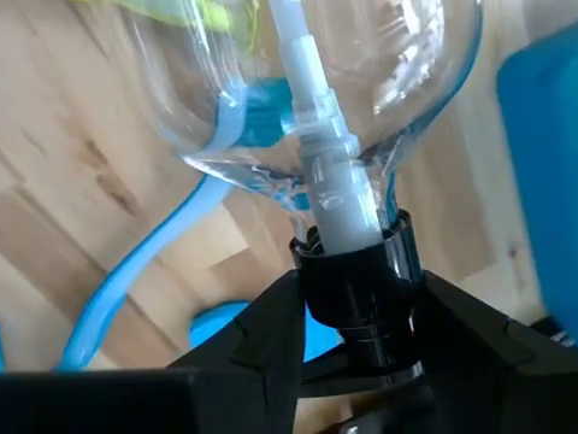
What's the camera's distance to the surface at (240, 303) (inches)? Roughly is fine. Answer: 11 in
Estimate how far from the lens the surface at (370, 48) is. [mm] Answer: 115 mm
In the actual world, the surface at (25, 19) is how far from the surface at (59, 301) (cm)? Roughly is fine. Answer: 17 cm
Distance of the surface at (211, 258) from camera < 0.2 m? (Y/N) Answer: N
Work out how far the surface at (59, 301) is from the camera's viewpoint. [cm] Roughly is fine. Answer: 27 cm
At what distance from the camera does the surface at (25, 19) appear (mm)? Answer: 203 mm
